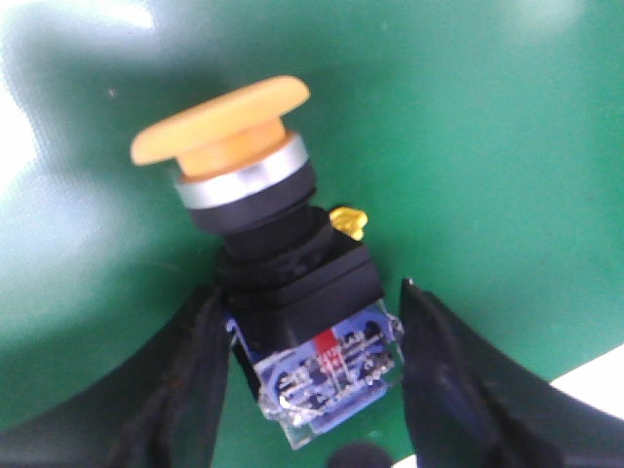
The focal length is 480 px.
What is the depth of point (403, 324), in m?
0.117
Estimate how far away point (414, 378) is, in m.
0.106
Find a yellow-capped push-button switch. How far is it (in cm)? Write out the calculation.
Pixel: (226, 134)
Endpoints: (210, 101), (238, 169)
Size in pixels = sqrt((238 - 210)^2 + (169 - 101)^2) = 74 px
True size ≈ 1.4 cm
Distance from the camera = focal length * true size / size in pixels = 480 * 1.4 / 74 = 9.1 cm
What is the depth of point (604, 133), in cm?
14.3
